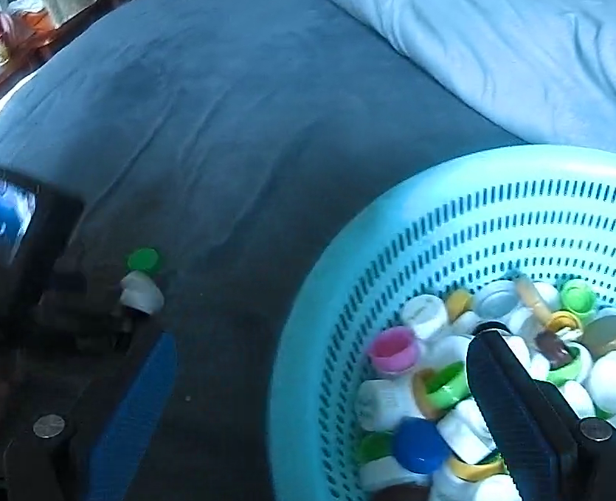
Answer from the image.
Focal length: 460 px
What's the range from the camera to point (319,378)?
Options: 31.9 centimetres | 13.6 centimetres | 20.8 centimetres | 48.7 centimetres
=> 20.8 centimetres
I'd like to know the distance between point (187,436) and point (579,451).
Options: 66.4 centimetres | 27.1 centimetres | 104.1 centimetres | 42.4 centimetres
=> 27.1 centimetres
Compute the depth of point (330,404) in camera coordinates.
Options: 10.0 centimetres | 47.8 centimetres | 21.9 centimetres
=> 21.9 centimetres
